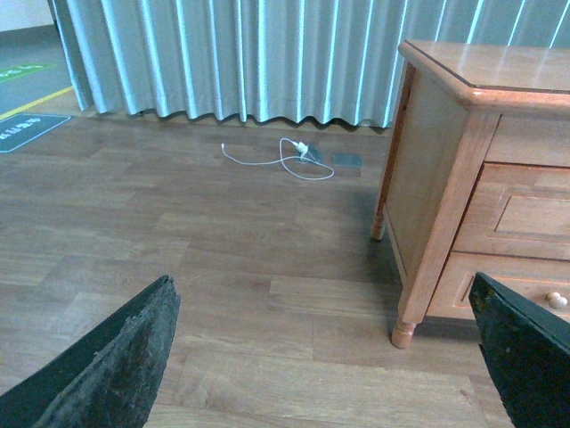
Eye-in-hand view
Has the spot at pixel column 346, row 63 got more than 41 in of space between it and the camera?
yes

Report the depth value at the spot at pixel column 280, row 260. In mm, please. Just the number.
923

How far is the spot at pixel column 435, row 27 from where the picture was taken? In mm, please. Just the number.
1387

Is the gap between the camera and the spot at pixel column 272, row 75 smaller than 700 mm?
no

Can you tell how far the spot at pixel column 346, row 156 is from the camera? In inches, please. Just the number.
57.4

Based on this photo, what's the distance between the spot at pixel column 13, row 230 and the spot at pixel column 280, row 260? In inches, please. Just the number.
29.3

